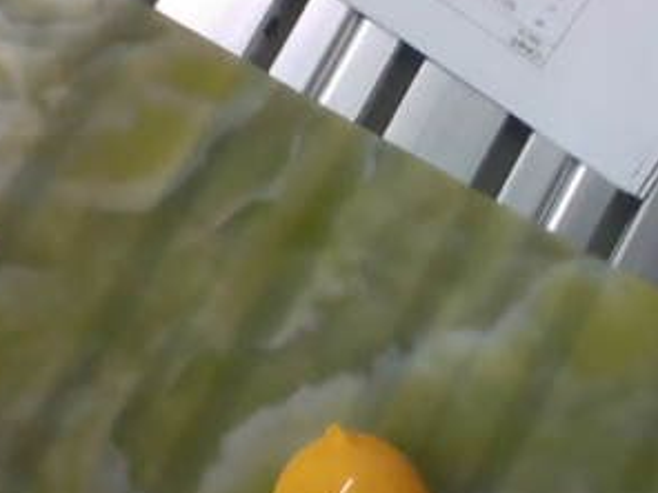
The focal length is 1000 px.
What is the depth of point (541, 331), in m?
0.297
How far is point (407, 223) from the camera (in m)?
0.299
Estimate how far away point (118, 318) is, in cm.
29.2
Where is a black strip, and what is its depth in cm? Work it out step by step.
Location: (403, 67)
Edges: (369, 128), (414, 48)
Size in the image = sqrt((414 - 369)^2 + (128 - 48)^2) = 92 px
True size: about 2.8 cm
Depth = focal length * true size / size in the image = 1000 * 2.8 / 92 = 30.4 cm
